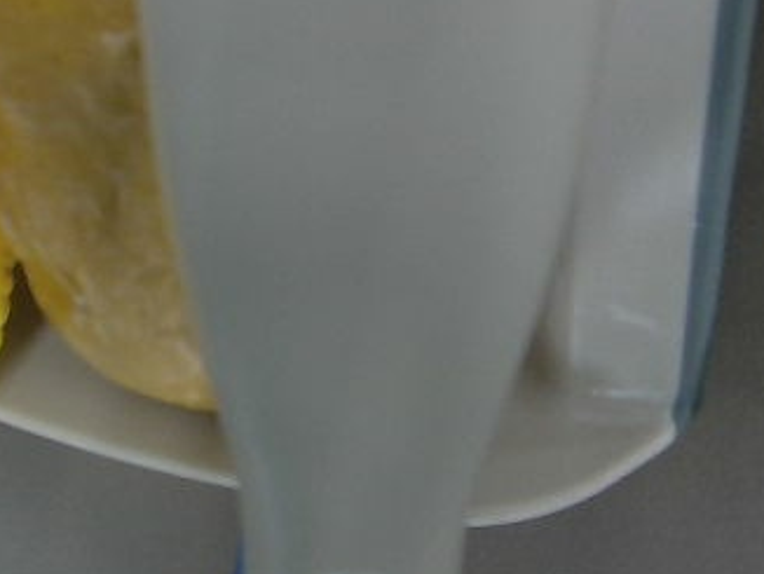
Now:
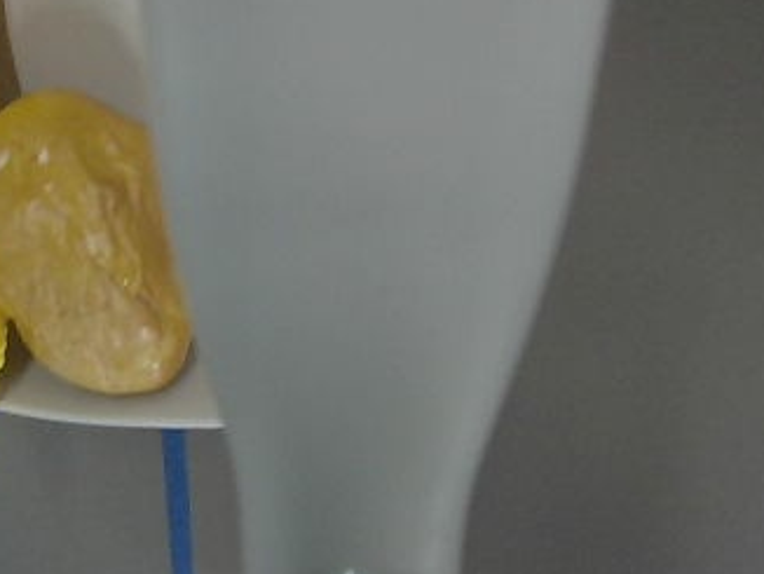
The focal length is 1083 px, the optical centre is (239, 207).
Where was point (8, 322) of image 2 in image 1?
[13, 270]
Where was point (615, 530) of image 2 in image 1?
out of view
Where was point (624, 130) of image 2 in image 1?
out of view
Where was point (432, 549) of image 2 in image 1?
moved
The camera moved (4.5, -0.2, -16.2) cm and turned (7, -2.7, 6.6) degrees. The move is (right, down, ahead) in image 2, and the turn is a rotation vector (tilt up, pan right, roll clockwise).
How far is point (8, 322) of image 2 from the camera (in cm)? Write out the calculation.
Same point in image 1: (13, 270)
Lens distortion: small
Without the rotation = (13, 270) rotated by (-7, 2.7, -6.6) degrees = (79, 426)
Disparity in y = 426 - 322 = 104 px
Pixels from centre = 426 - 207 = 219 px
Depth = (focal length × move down - pixels from centre × move ahead) / disparity = (1083 × (-0.2) - 219 × (-16.2)) / 104 = (-216.6 - (-3547.8)) / 104 = 3331.2 / 104 = 32.0 cm
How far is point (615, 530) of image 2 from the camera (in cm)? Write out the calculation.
Same point in image 1: out of view, so can't triangulate
Depth by eye ≈ 31.2 cm
